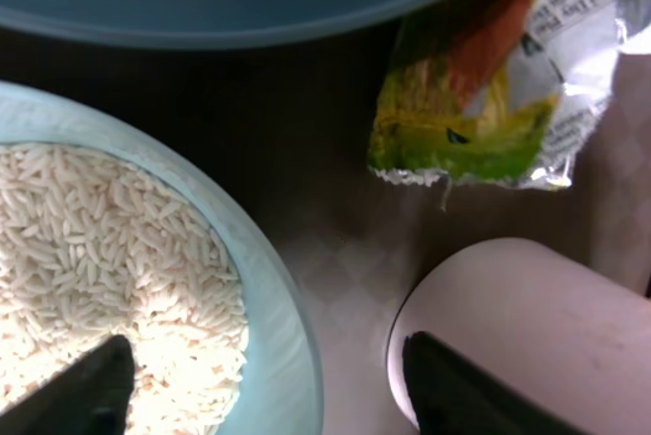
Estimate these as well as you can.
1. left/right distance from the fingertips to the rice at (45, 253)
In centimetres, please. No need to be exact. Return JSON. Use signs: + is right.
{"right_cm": -5}
